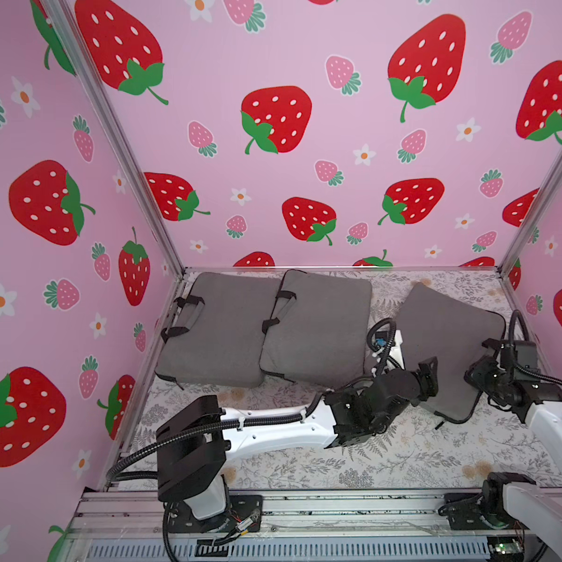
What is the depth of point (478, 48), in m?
0.764
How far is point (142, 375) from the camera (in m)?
1.025
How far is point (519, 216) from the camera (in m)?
1.104
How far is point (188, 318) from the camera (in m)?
1.037
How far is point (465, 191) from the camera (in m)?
1.046
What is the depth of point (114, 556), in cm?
71.0
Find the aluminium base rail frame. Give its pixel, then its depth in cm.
(95, 515), 76.5 cm
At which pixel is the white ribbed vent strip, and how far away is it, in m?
(474, 549), 0.717 m
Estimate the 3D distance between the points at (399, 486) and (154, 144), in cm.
107.3
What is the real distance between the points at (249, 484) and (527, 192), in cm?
113.3
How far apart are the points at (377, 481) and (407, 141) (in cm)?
87.0
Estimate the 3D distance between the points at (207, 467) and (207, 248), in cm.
92.9
